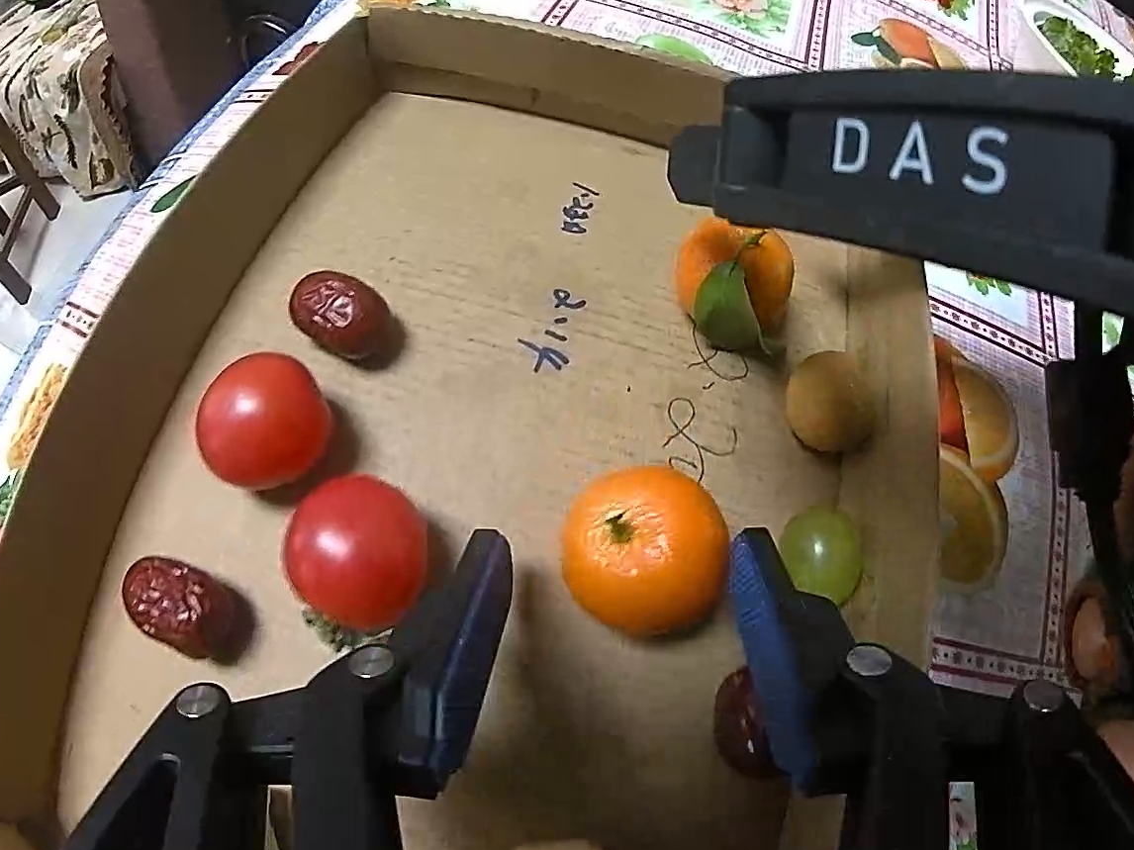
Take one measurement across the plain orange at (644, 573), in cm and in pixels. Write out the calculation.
Physical size ≈ 3.8 cm
Opposite edges: (644, 465), (644, 639)
Size in the image = 639 - 465 = 174 px
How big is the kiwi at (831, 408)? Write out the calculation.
Physical size ≈ 2.9 cm
Opposite edges: (831, 350), (831, 457)
Size in the image = 457 - 350 = 107 px
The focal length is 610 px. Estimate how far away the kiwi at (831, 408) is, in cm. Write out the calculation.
Distance = focal length * physical size / size in the image = 610 * 2.9 / 107 = 16.5 cm
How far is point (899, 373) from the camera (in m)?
0.153
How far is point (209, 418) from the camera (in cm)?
11.6
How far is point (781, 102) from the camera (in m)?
0.060
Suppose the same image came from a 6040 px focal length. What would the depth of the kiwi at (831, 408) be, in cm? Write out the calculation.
Distance = focal length * physical size / size in the image = 6040 * 2.9 / 107 = 163.7 cm
